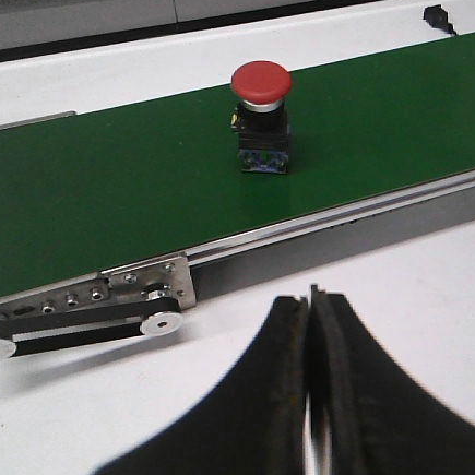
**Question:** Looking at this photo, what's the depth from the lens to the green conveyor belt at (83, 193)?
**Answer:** 37.1 centimetres

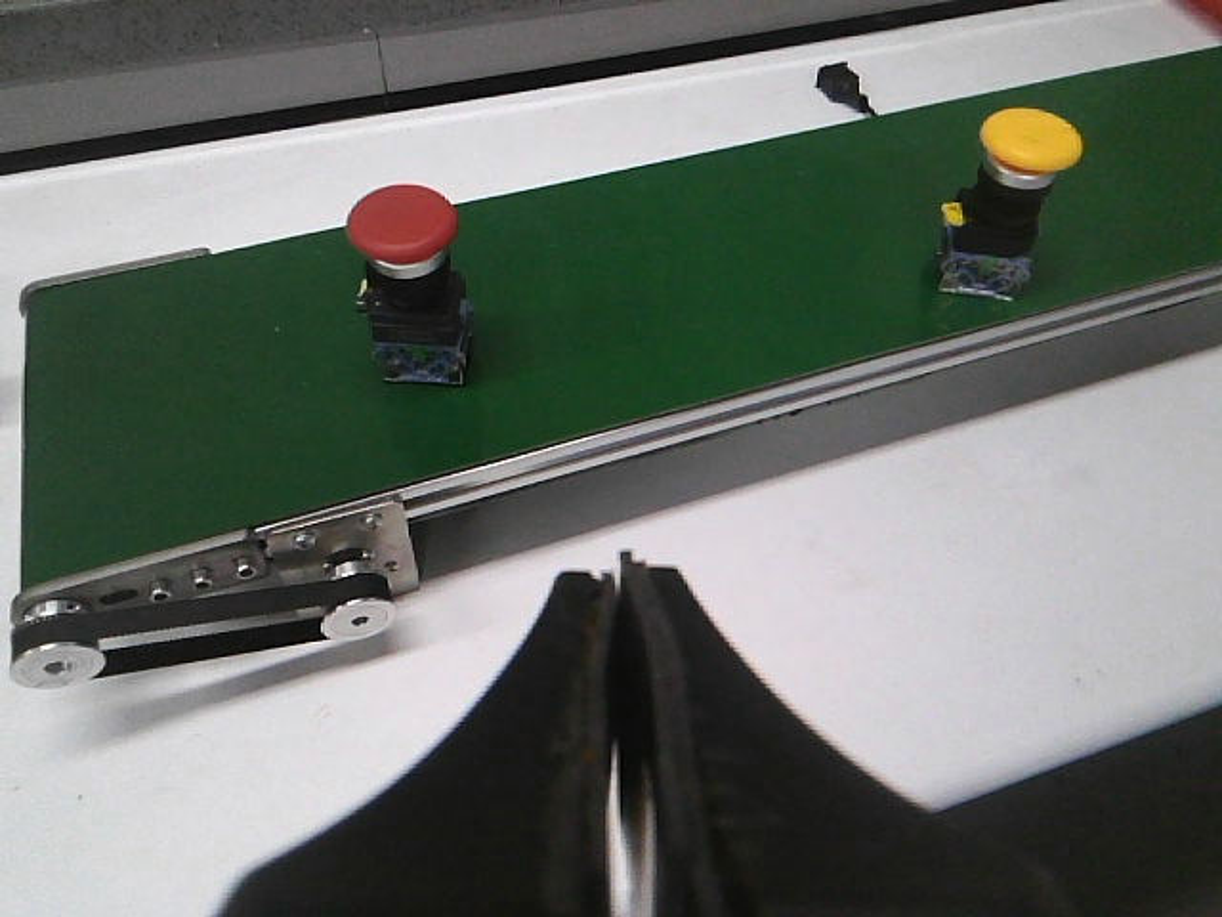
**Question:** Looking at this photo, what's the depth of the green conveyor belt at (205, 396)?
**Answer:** 37.0 centimetres

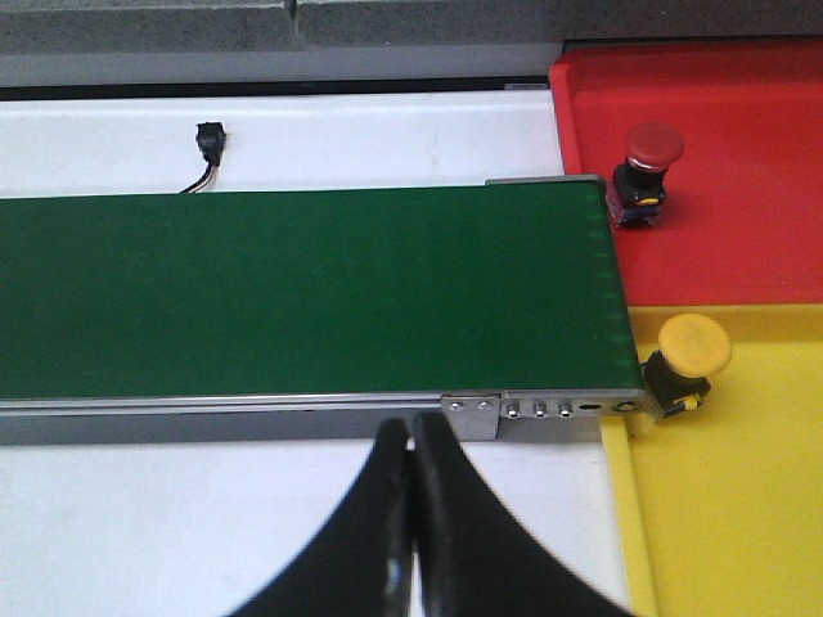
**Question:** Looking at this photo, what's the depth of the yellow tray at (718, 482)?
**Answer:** 37.7 centimetres

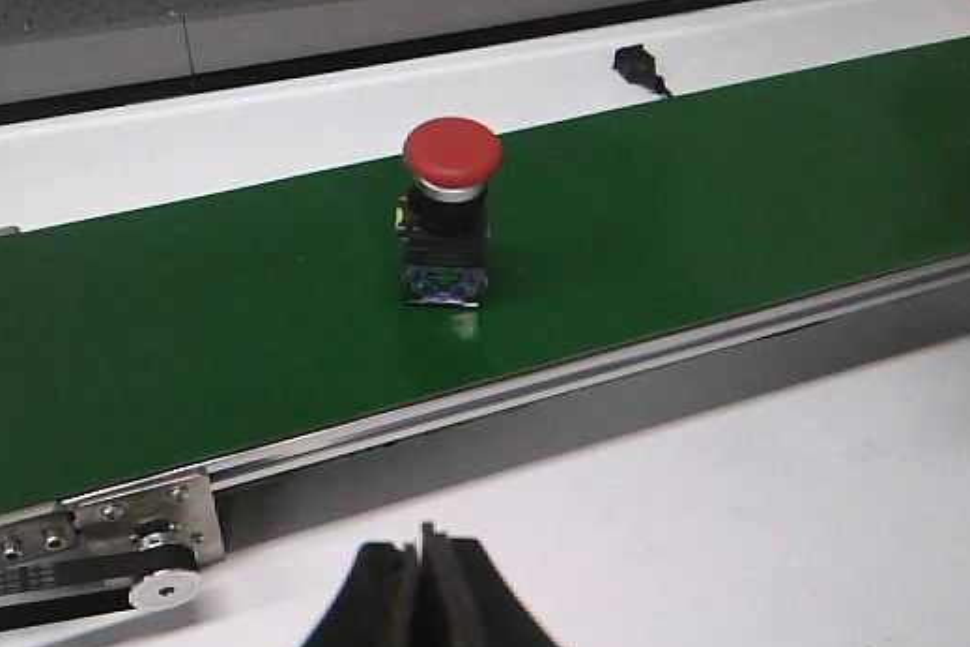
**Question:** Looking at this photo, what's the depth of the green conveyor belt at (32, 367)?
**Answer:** 37.2 centimetres

